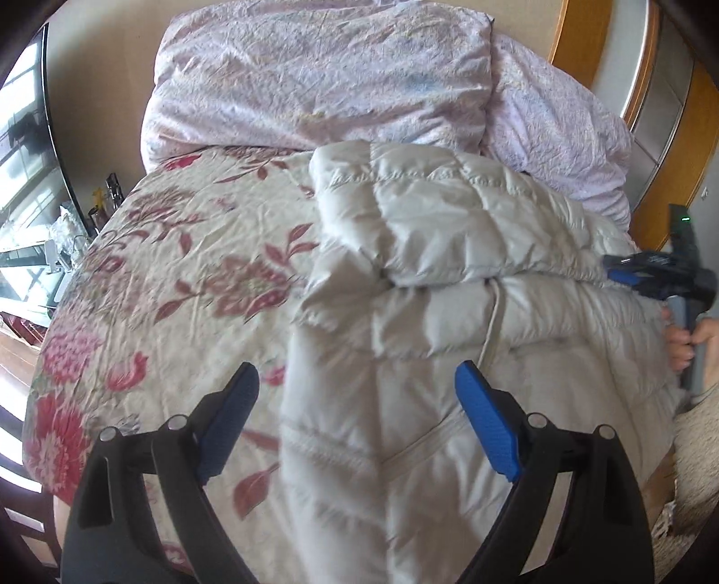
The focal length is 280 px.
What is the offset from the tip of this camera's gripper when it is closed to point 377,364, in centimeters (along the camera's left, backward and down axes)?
(-1.2, -3.3, 0.9)

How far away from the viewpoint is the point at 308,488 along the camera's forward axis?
10.9cm

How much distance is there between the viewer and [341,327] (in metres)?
0.181

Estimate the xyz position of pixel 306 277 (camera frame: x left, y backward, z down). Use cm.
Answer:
(4.6, -24.0, -1.4)

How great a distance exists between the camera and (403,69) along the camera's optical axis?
34.0 centimetres

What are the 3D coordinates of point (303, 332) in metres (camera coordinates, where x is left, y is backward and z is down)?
(0.035, -0.173, 0.026)

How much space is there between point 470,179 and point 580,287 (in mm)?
172

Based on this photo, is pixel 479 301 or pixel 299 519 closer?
pixel 299 519

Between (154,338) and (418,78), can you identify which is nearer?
(154,338)

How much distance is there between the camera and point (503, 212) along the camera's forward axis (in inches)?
8.86

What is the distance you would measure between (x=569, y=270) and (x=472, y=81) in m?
0.378

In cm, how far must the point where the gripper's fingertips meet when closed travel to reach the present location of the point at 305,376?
3.9

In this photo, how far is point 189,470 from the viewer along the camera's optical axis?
1.93 inches

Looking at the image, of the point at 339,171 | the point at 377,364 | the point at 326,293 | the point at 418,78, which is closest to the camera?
the point at 377,364

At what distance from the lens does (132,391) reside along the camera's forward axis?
14.7 cm

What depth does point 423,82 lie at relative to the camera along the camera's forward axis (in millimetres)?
355

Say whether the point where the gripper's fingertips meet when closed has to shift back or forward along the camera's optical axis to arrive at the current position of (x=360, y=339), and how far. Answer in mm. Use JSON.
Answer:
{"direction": "forward", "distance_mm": 46}

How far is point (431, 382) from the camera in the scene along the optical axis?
16.0 cm

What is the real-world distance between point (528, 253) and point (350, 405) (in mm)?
196

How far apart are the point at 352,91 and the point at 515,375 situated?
17.71 inches

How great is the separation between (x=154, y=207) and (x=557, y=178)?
0.739 metres

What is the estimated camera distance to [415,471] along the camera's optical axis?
125 mm

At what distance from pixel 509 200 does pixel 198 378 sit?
1.031 ft

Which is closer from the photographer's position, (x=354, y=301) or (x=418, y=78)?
(x=354, y=301)

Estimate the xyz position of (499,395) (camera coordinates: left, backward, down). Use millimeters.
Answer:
(-50, -83, 36)

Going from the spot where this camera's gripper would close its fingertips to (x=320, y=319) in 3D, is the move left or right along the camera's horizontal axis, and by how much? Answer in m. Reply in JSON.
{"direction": "left", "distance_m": 0.025}

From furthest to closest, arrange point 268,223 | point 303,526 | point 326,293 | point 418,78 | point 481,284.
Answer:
point 418,78 → point 268,223 → point 481,284 → point 326,293 → point 303,526
